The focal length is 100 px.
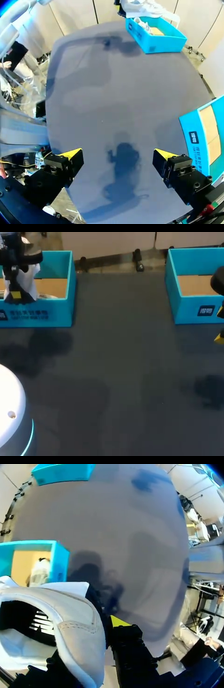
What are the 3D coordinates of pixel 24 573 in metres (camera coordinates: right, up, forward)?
(-0.359, 0.011, 0.290)

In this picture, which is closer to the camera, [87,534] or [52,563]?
[52,563]

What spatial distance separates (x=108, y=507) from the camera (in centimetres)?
35.1

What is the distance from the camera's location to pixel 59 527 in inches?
12.48

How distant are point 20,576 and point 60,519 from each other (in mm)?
297

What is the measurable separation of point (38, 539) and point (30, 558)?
85 mm

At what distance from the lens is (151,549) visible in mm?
400

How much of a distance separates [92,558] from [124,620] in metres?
0.29

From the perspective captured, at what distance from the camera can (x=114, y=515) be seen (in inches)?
14.14

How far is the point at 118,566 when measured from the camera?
374 mm

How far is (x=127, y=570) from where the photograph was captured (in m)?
0.38

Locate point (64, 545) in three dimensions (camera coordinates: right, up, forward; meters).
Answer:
(-0.175, 0.115, 0.328)

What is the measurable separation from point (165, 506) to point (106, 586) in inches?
22.34

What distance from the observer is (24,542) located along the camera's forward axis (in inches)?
6.82

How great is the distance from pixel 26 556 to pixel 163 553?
610 millimetres

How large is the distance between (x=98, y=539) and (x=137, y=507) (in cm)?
26.2

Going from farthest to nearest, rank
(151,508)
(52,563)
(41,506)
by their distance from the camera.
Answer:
(151,508)
(41,506)
(52,563)

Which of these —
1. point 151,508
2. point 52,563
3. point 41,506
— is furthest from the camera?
point 151,508

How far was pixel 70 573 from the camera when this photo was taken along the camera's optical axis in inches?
13.37

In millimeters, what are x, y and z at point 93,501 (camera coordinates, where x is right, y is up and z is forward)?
(-71, 330, 336)

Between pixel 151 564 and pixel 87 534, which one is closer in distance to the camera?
pixel 87 534

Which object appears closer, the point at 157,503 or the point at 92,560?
the point at 92,560

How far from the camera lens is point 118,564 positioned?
0.37 m
